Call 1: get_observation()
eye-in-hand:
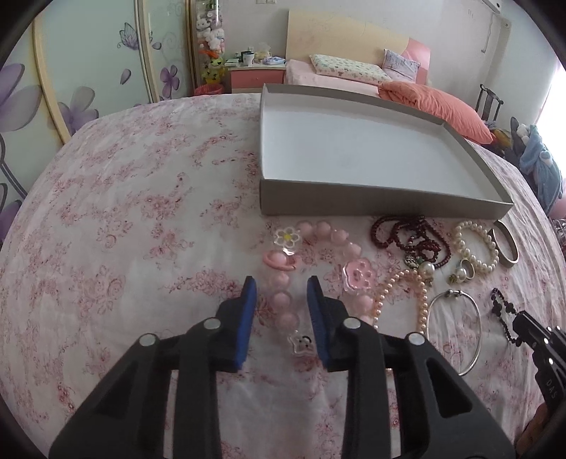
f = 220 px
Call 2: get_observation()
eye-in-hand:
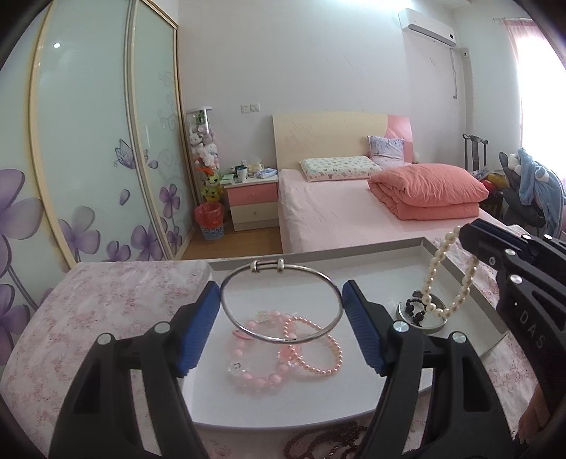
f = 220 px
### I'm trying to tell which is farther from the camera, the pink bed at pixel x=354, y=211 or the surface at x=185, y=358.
pink bed at pixel x=354, y=211

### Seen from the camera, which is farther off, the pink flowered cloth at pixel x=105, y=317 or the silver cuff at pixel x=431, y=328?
pink flowered cloth

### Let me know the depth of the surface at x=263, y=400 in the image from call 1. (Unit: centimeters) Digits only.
8.9

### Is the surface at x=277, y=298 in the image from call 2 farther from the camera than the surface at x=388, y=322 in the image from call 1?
yes

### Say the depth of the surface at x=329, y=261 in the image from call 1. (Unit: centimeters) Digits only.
14.0

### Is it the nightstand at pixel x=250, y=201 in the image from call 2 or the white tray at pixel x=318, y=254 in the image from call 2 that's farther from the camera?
nightstand

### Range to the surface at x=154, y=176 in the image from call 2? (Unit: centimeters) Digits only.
131.8

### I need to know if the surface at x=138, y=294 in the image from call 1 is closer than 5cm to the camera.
no

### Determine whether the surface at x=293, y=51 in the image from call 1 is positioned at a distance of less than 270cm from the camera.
yes

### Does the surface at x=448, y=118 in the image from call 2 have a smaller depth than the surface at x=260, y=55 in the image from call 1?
no

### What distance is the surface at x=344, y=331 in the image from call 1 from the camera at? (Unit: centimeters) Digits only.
7.3

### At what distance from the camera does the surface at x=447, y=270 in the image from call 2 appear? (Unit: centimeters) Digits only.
23.0

